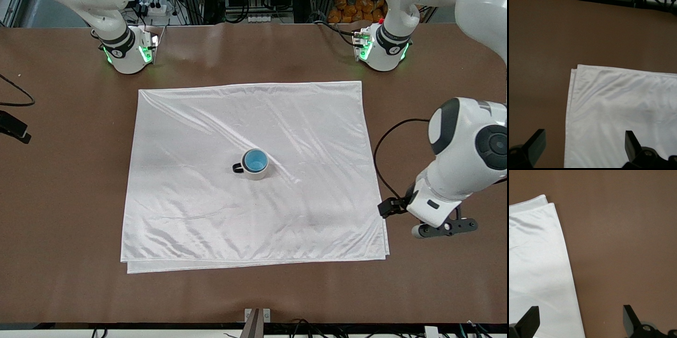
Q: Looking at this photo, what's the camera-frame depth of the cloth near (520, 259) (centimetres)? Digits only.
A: 58
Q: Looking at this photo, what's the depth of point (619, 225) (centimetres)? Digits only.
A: 57
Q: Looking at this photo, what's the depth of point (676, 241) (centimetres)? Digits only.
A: 58
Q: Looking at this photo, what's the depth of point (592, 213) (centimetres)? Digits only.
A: 57
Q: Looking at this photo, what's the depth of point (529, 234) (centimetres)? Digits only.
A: 57
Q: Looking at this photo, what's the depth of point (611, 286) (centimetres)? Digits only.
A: 59
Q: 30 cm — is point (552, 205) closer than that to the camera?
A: no
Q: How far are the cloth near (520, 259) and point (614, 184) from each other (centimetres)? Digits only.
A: 48
